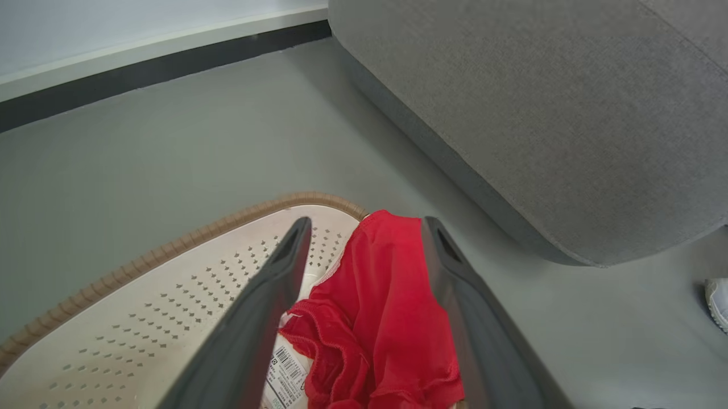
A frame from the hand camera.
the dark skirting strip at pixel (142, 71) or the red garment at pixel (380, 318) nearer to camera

The red garment

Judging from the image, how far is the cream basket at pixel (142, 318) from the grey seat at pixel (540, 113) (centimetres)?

About 41.1 cm

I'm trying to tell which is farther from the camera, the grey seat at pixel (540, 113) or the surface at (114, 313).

The grey seat at pixel (540, 113)

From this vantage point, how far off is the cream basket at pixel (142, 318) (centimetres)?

About 21.3 cm

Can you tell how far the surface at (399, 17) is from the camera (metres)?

About 0.334 m

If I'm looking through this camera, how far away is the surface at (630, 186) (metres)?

About 0.260 m

